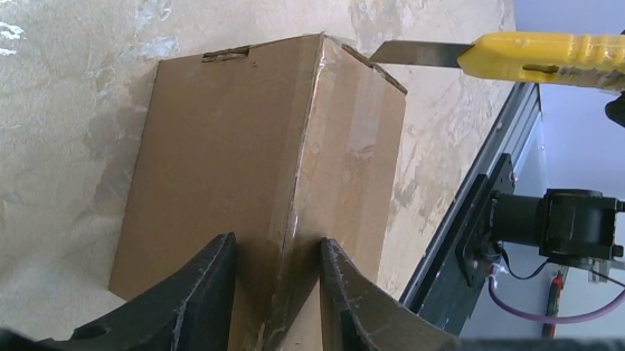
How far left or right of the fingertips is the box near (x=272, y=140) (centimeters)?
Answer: 0.1 cm to the left
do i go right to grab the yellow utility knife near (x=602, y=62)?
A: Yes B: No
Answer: A
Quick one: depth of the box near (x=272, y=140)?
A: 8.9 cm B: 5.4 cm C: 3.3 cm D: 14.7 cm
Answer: D
